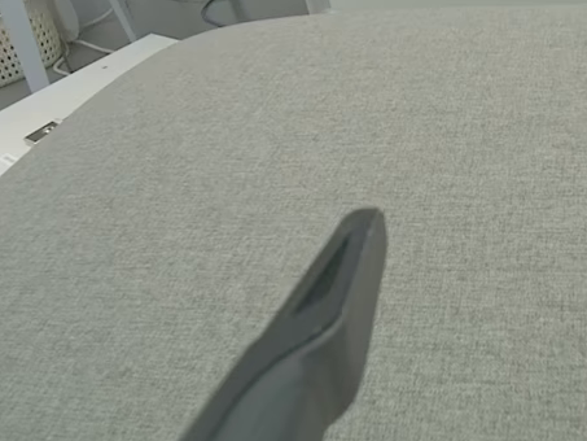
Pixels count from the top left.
For the surface at 553,283 versus the surface at 465,30, the deeper object is the surface at 465,30.
A string stretched from the surface at 553,283 to the surface at 176,274 would measure 137 millimetres.
The 3D distance between the surface at 302,218 and the surface at 373,81 comes to 104 millimetres.
Between the surface at 100,300 and the surface at 143,322, the distance is 25 millimetres.
